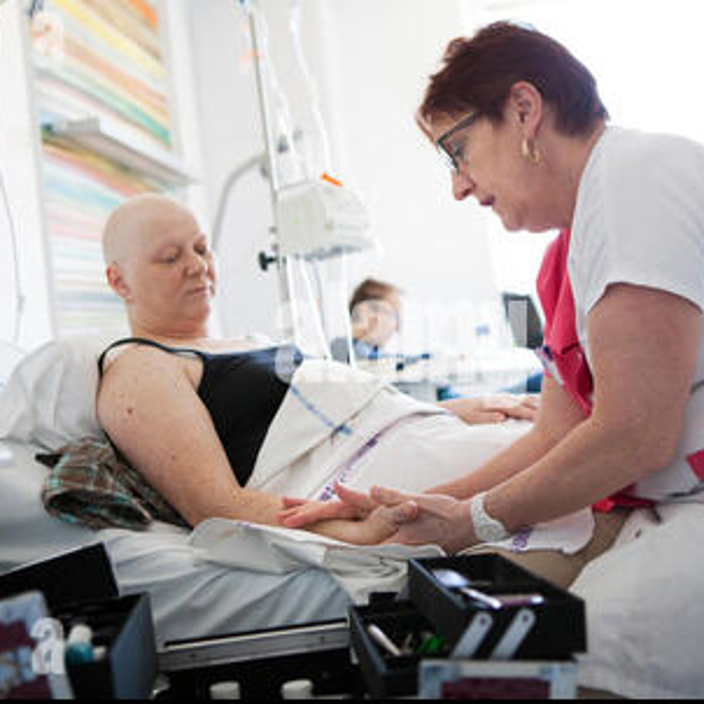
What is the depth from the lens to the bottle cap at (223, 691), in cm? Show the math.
Opposite edges: (209, 691), (240, 690)
Real size parallel to the image plane ≈ 3.4 cm
Size in the image = √((240 − 209)² + (691 − 690)²) = 31 px
Focal length ≈ 810 px
Distance from the camera = focal length × real size / size in the image = 810 × 3.4 / 31 = 88.8 cm
